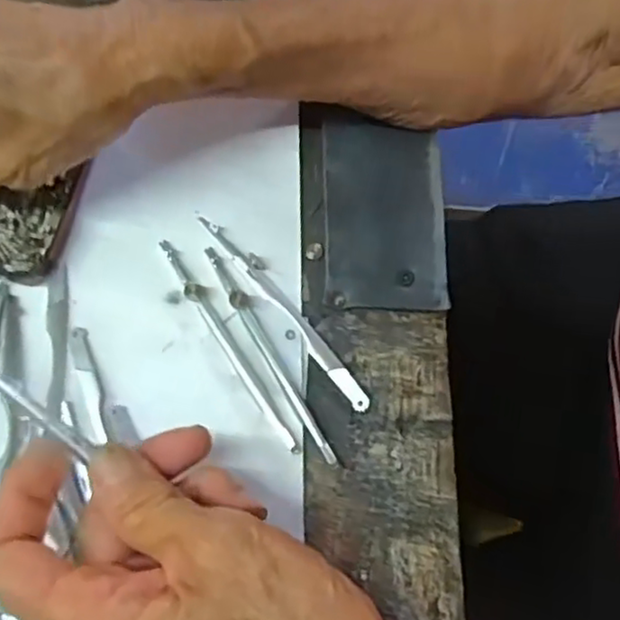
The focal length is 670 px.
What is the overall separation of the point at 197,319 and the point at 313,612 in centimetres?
13.5

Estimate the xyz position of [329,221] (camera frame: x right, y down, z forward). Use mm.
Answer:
(8, -37, 282)

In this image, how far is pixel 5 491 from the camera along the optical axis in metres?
0.19

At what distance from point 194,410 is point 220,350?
1.02 inches

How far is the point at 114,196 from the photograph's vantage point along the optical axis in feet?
0.94

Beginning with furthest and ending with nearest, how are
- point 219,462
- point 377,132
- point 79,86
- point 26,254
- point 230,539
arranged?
point 377,132
point 26,254
point 219,462
point 79,86
point 230,539

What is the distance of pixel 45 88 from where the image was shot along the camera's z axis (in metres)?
0.22

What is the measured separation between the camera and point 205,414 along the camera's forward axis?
0.842ft

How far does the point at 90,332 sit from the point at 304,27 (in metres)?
0.14

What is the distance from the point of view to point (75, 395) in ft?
0.84

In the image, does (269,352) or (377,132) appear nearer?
(269,352)

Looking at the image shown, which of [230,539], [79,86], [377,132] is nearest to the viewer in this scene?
[230,539]

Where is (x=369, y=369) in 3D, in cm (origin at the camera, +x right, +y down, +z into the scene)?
(2.3, 2.4, 27.0)

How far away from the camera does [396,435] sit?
0.26 m

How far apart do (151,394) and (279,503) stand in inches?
2.52

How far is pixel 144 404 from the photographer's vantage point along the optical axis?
25.6 centimetres

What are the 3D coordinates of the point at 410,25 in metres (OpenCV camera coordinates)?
(0.039, -0.111, 0.265)

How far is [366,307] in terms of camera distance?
0.901ft

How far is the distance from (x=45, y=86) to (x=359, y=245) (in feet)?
0.43

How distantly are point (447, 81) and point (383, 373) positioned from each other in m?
0.12

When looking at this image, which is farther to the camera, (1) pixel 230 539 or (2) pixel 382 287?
(2) pixel 382 287

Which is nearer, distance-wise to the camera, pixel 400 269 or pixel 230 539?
pixel 230 539

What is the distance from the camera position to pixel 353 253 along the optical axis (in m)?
0.28
